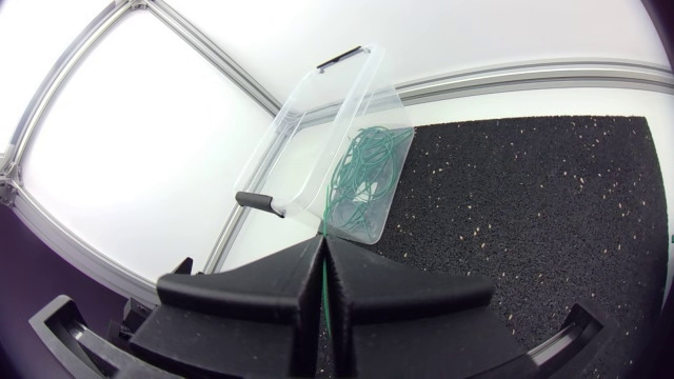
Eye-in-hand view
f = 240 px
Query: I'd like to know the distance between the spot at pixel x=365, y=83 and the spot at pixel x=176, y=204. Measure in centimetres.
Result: Around 61.8 cm
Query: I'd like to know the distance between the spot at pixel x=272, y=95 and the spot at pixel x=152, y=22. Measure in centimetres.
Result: Around 51.4 cm
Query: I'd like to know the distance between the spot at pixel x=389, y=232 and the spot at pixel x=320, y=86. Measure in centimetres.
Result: Around 30.4 cm
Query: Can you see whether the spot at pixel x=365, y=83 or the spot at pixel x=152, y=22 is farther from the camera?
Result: The spot at pixel x=152, y=22
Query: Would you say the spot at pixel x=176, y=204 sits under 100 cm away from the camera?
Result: Yes
